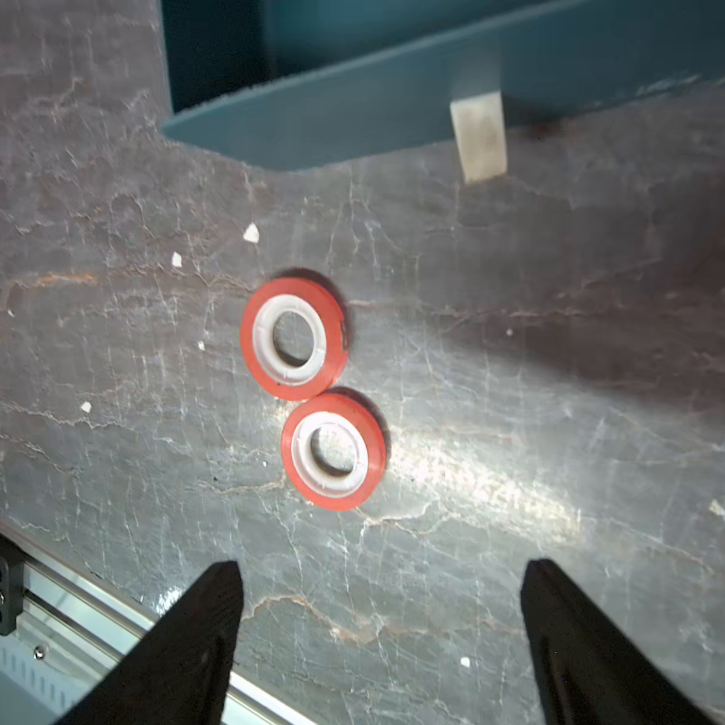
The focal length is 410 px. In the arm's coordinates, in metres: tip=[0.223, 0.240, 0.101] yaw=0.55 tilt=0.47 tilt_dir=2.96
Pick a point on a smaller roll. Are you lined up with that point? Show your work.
Smaller roll: pixel (336, 492)
Going straight down, the gripper lands at: (451, 447)
Offset right in the picture ≈ -0.053 m
Offset up in the picture ≈ -0.027 m
Picture right, in the arm's axes = (cos(yaw), sin(yaw)) = (cos(0.55), sin(0.55)) = (0.853, 0.523)
Picture up, in the arm's axes = (-sin(yaw), cos(yaw)) = (-0.523, 0.853)
Move = offset right * picture right + offset up * picture up = -0.053 * (0.853, 0.523) + (-0.027) * (-0.523, 0.853) = (-0.031, -0.051) m
Goal = tip + move = (0.223, 0.240) + (-0.031, -0.051) = (0.192, 0.189) m
Length of the move = sqrt((-0.031)^2 + (-0.051)^2) = 0.060 m
Lined up (within 0.02 m)? 0.060 >= 0.02, so no
